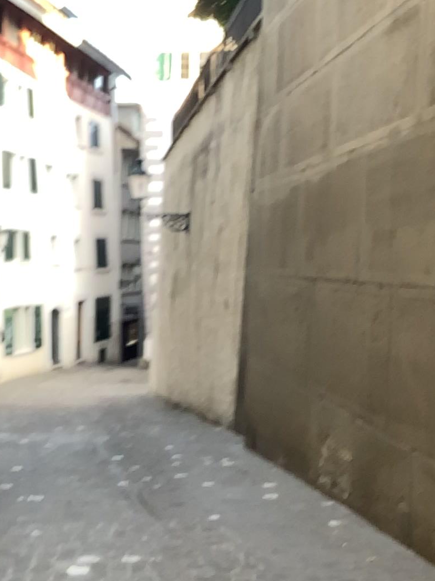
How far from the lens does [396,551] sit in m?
4.89

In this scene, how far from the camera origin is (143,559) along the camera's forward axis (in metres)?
4.62

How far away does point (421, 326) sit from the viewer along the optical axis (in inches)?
196

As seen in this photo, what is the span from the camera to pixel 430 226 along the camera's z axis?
16.0ft

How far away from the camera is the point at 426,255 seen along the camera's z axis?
4925mm
